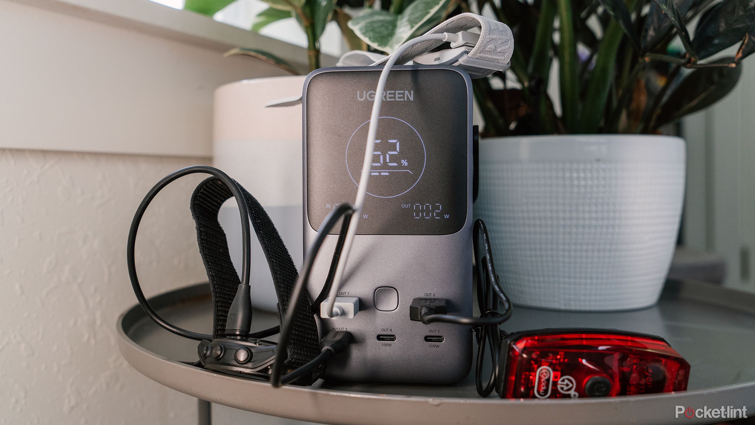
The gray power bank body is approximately 10.3 centimeters in width.
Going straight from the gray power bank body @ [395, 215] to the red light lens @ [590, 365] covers 13.8 centimeters.
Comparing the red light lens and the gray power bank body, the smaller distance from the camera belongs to the red light lens.
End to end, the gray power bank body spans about 19.6 centimeters.
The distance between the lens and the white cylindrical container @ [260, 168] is 48.2 centimeters.
